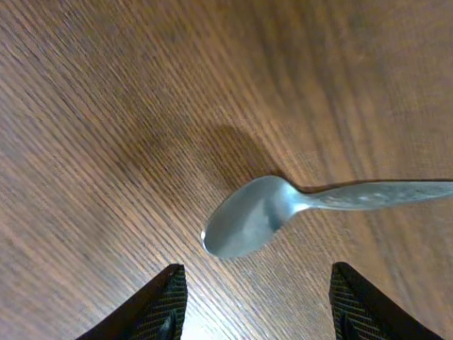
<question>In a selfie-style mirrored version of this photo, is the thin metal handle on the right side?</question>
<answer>no</answer>
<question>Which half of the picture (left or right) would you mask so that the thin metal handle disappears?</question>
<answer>right</answer>
